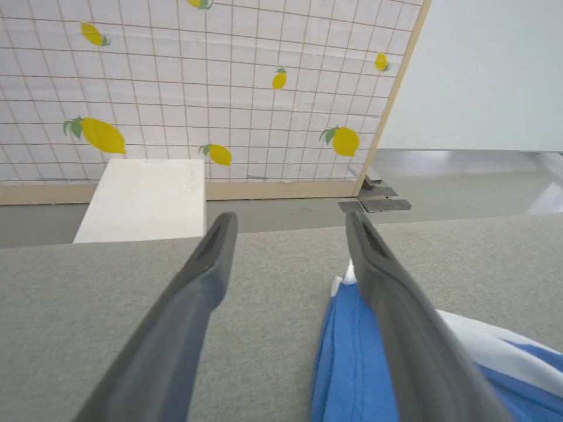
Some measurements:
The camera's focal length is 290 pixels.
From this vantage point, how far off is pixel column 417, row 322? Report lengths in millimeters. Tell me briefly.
The distance between the lens and pixel column 417, row 322 is 66 millimeters.

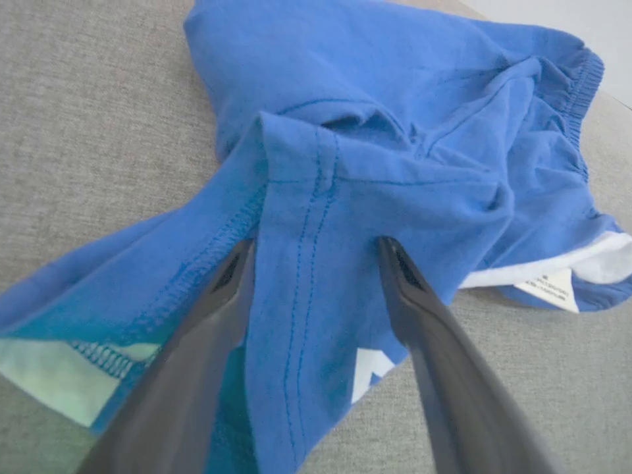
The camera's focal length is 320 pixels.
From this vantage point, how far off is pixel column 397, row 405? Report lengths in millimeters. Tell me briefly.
The distance between the lens and pixel column 397, row 405 is 130 millimeters.

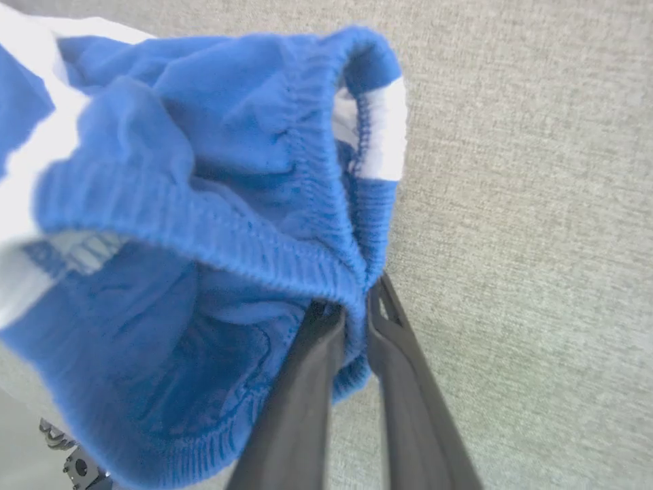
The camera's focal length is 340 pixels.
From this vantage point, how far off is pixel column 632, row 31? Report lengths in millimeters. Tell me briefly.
The distance between the lens and pixel column 632, row 31 is 101 millimeters.

